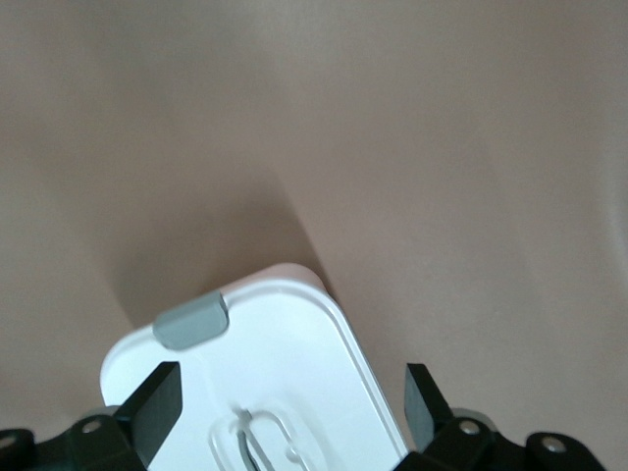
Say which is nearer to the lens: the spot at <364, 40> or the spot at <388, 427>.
the spot at <388, 427>

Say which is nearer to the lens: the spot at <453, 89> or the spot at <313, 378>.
the spot at <313, 378>

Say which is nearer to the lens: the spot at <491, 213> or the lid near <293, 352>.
the lid near <293, 352>

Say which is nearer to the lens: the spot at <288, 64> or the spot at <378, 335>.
the spot at <288, 64>

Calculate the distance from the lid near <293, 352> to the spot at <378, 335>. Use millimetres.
191 mm

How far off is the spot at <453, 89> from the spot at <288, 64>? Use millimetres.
183 mm

